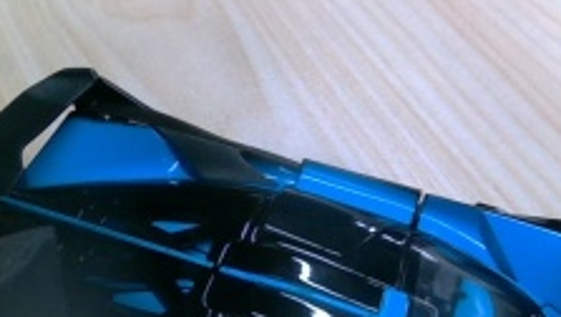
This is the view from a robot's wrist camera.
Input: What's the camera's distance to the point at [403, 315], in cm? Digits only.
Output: 9.1
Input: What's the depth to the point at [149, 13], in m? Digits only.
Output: 0.182
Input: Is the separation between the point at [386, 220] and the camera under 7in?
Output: yes
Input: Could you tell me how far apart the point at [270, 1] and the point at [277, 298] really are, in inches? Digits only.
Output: 4.5
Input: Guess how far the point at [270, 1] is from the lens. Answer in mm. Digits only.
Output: 180
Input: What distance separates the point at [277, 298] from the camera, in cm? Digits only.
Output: 9.3
